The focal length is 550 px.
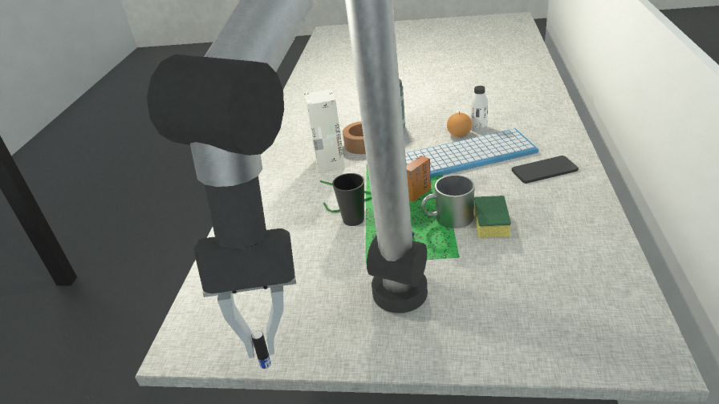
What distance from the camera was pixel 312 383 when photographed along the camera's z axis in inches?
37.85

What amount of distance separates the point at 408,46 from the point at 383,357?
1.555 metres

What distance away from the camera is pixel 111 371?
1848 millimetres

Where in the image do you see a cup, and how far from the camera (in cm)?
[350, 198], 124.7 cm

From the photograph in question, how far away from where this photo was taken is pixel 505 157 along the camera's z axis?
1.462 meters

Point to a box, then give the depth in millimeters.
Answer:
[418,177], 1336 millimeters

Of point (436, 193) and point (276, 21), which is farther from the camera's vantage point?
point (436, 193)

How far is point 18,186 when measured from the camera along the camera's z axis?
1956 mm

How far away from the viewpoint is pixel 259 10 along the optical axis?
1.709 ft

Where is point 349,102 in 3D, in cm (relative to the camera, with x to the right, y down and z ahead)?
(-3.4, -33.8, 186.4)

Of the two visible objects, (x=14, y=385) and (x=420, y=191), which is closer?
(x=420, y=191)

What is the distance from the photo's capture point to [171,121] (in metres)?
0.488

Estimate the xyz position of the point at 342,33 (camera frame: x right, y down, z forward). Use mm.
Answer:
(-77, -754, 2457)

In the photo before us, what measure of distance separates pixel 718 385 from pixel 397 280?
0.605 m

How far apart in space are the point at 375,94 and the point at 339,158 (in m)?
0.700

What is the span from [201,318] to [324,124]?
59.2cm

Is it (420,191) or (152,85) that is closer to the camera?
(152,85)

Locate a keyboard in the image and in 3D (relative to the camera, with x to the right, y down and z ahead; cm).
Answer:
(474, 151), at (31.1, -13.6, 148.8)

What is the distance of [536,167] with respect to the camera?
1.411m

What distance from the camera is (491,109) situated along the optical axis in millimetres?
1716
